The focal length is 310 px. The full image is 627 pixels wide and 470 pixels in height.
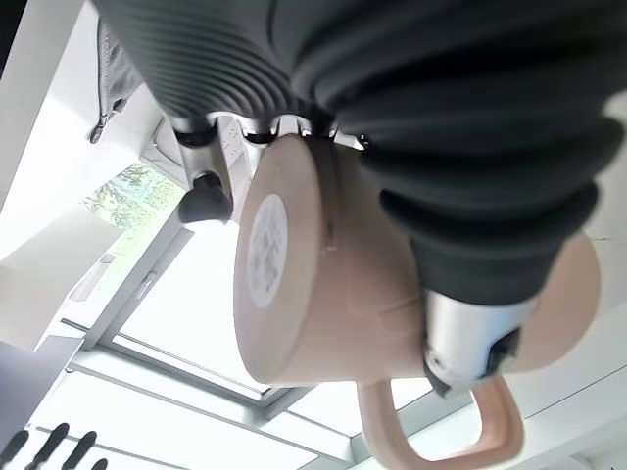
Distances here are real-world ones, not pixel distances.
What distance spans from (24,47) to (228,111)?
309mm

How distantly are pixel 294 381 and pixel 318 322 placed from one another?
0.068 ft

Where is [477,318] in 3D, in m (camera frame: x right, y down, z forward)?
(0.039, 0.017, 0.076)

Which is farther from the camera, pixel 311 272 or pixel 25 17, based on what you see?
pixel 25 17

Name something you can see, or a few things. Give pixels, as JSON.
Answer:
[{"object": "mug", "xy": [323, 293]}]

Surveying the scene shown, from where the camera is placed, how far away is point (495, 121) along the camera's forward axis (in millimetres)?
49

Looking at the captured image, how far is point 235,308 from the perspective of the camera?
12.0cm

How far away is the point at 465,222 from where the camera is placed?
0.06 metres

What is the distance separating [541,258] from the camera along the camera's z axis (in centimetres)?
6.3

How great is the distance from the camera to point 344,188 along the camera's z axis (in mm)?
85

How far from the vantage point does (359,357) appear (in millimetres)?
90

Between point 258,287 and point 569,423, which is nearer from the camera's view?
point 258,287

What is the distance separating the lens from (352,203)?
0.09m

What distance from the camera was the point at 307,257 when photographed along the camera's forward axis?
8.4 centimetres

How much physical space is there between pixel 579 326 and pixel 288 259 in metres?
0.11

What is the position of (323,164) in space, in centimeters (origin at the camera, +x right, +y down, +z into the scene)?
(0.1, -2.5, 8.7)

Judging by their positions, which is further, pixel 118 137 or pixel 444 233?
pixel 118 137
